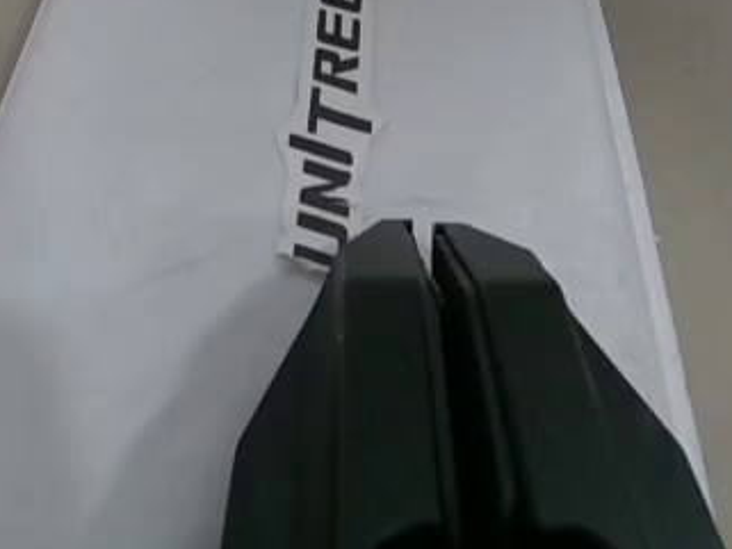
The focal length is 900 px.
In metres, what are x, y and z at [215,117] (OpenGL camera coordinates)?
(-0.020, 0.020, -0.116)

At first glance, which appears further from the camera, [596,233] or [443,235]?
[596,233]

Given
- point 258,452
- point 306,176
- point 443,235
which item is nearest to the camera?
point 258,452

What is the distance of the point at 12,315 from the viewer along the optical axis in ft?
0.321

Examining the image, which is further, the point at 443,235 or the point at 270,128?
the point at 270,128

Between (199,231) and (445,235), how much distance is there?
0.033 m

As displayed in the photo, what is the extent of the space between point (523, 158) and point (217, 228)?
0.135 feet

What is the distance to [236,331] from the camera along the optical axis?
0.327ft

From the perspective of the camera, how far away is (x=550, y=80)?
0.129 meters

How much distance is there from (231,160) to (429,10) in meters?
0.042

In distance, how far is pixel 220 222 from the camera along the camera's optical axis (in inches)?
4.22

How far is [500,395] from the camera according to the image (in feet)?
0.221

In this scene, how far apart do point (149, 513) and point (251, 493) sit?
27 millimetres

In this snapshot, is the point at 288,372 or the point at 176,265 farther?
the point at 176,265

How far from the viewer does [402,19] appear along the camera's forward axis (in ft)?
0.427

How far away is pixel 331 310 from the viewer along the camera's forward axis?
7.5cm

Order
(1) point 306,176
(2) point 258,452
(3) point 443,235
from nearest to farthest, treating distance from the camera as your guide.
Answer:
(2) point 258,452, (3) point 443,235, (1) point 306,176

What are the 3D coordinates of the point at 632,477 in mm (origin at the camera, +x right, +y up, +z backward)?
(18, -14, -64)

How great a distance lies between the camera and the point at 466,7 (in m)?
0.134

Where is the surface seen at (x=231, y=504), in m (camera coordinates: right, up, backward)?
(-0.010, -0.016, -0.065)

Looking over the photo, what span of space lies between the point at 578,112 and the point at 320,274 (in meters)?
0.047

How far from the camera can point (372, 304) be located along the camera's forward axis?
0.075 meters
